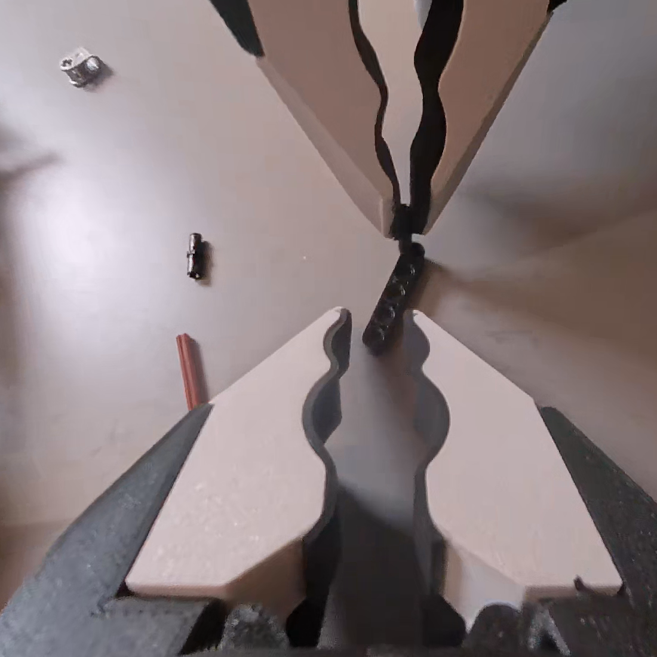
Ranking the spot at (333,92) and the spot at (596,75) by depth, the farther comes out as the spot at (596,75).
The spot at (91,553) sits 0.069 metres from the camera.
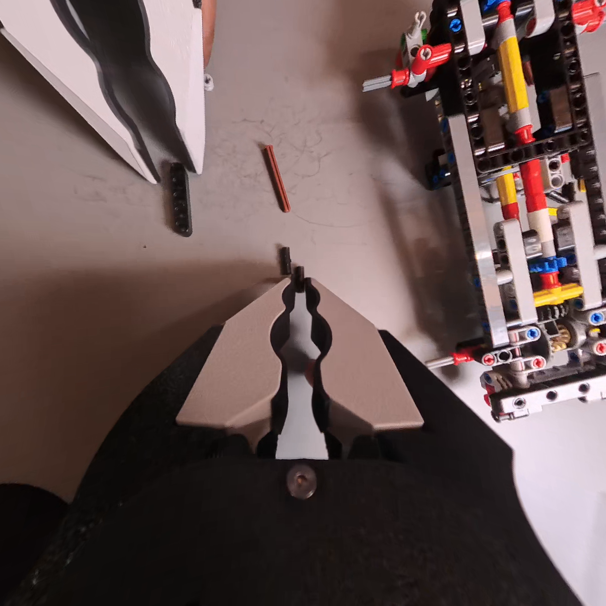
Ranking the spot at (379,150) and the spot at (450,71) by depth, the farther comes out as the spot at (379,150).
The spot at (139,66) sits 0.146 metres from the camera.
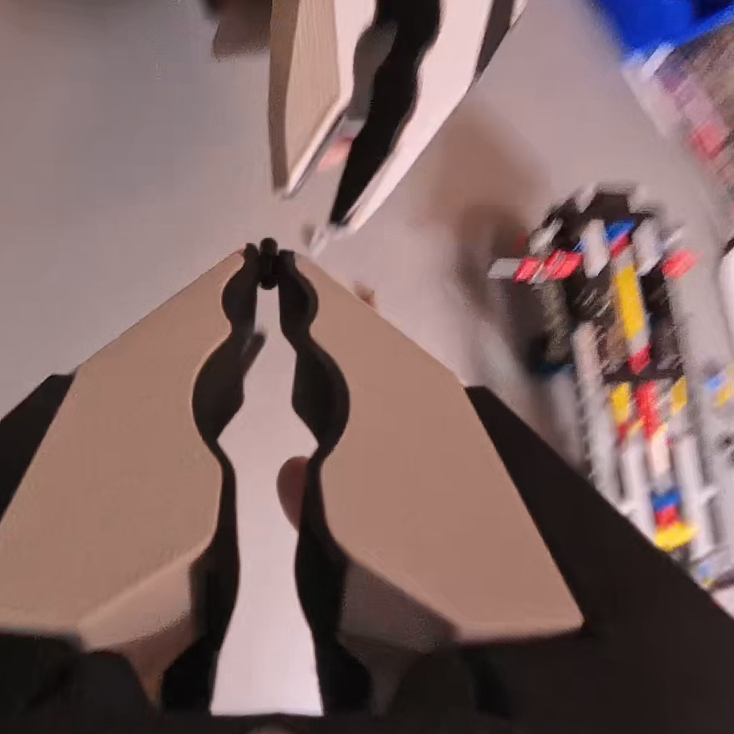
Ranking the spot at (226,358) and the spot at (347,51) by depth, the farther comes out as the spot at (347,51).
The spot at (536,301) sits 0.371 metres from the camera.
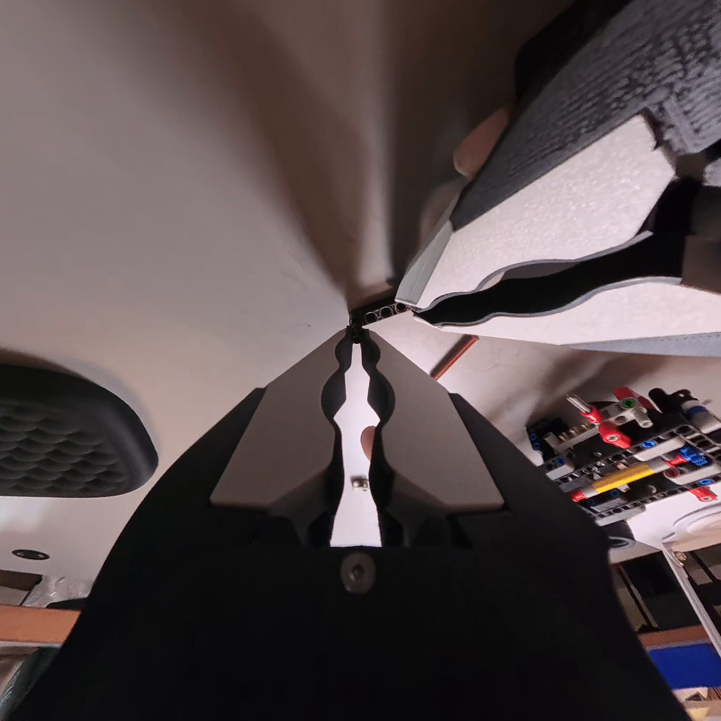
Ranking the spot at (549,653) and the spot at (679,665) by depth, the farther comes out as the spot at (679,665).
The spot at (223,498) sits 0.064 metres from the camera.
